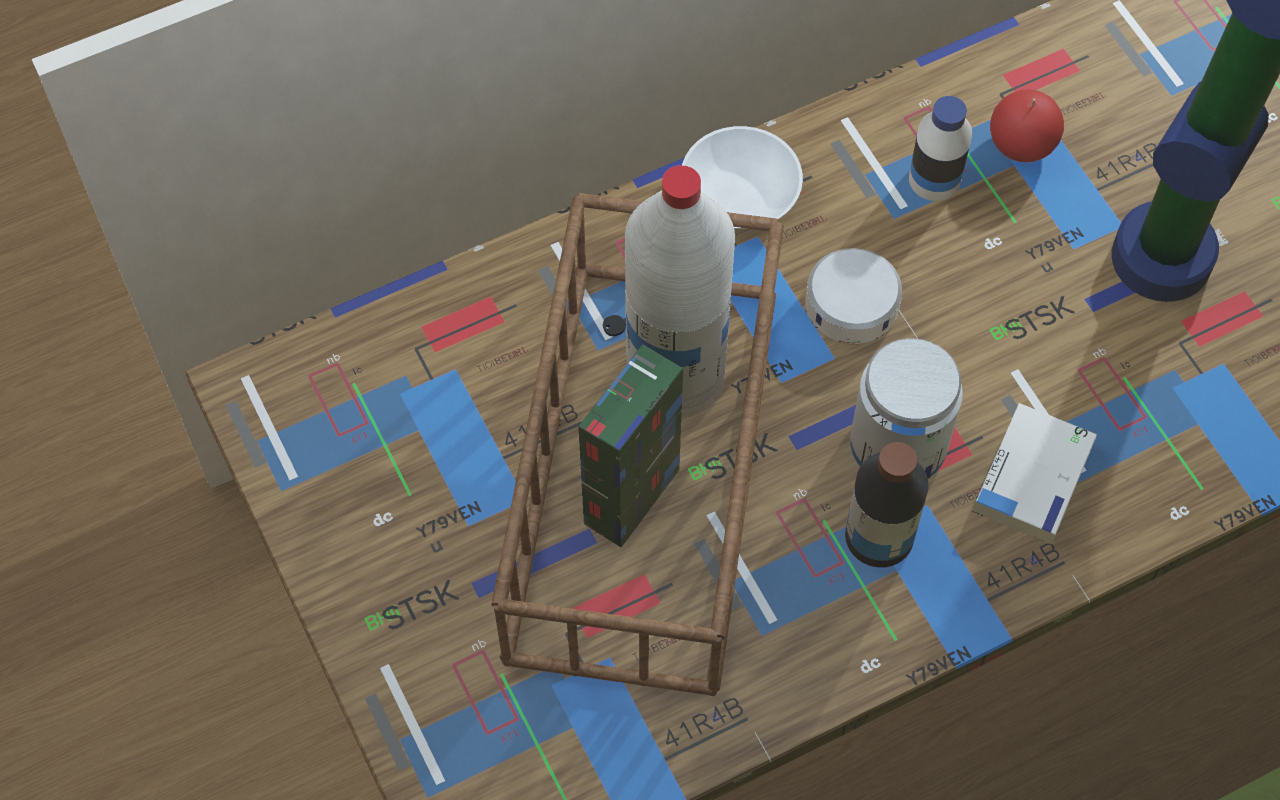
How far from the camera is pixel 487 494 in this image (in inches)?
73.06

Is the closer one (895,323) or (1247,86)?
(1247,86)

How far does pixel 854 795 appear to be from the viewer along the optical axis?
2435 millimetres

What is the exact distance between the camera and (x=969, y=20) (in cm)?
255.4

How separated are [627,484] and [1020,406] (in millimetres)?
373

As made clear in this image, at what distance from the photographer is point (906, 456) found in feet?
5.59

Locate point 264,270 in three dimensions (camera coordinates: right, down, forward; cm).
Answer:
(-40.1, -13.8, 228.2)

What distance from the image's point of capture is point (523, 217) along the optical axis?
2442 mm

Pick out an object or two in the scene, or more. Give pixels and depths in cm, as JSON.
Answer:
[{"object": "box", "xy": [1034, 473], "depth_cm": 184.0}, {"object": "jar", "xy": [908, 402], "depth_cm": 175.9}]

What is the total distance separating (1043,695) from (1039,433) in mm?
718

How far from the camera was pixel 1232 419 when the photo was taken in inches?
74.40

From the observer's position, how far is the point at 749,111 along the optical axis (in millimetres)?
2486

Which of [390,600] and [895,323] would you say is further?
[895,323]

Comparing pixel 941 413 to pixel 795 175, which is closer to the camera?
pixel 941 413

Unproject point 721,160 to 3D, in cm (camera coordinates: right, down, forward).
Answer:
(7.7, -22.5, 200.9)

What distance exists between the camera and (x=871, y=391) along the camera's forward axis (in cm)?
176.4

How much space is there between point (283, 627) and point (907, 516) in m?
1.03

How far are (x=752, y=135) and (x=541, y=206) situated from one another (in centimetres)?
48.9
